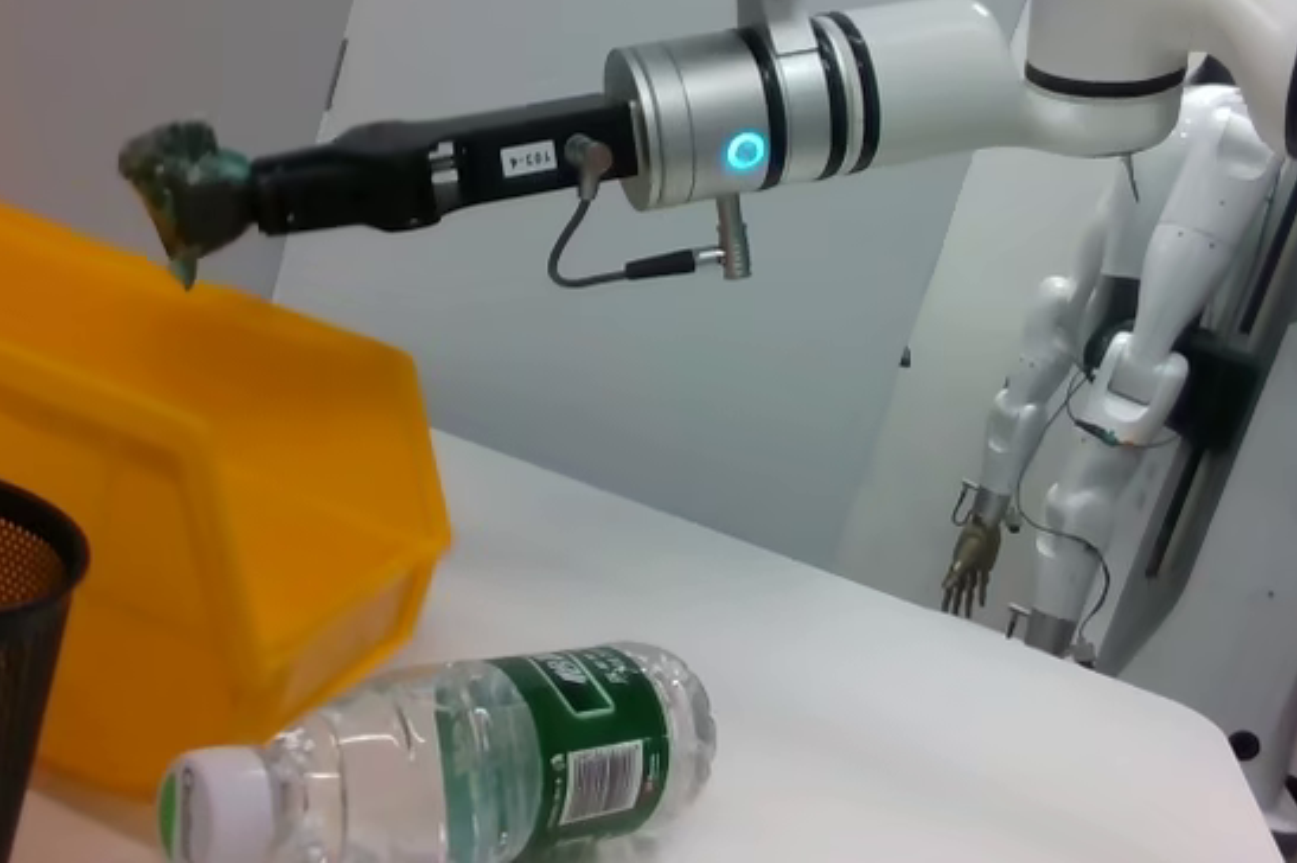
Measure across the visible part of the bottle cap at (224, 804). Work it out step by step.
Real size ≈ 2.9 cm
Edge pixels: (157, 804), (273, 804)
Size in pixels = 273 − 157 = 116 px
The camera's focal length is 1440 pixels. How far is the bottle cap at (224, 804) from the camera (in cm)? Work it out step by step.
Depth = focal length × real size / size in pixels = 1440 × 2.9 / 116 = 36.0 cm
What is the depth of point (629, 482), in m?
0.92
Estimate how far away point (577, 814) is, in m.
0.43
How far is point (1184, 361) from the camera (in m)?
1.86
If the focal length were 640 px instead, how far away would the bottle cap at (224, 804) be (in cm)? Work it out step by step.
Depth = focal length × real size / size in pixels = 640 × 2.9 / 116 = 16.0 cm
